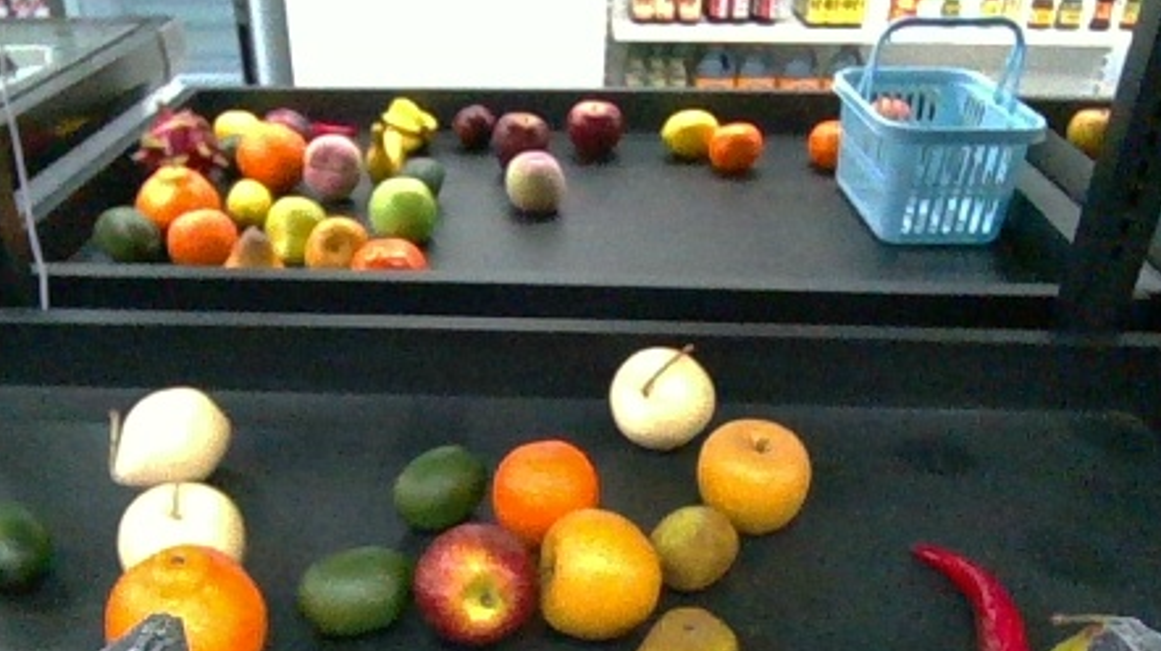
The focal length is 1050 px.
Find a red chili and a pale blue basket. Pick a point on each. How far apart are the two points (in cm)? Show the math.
Red chili: at (1002, 639), depth ≈ 66.8 cm
Pale blue basket: at (931, 179), depth ≈ 132.6 cm
Difference across the image ≈ 49.0 cm
Depth difference = 132.6 - 66.8 = 65.8 cm
Total distance = √(difference across the image² + depth difference²) = √(49.0² + 65.8²) = 82.0 cm
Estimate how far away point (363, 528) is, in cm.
79.7
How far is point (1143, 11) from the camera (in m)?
0.856
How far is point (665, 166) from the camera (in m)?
1.620
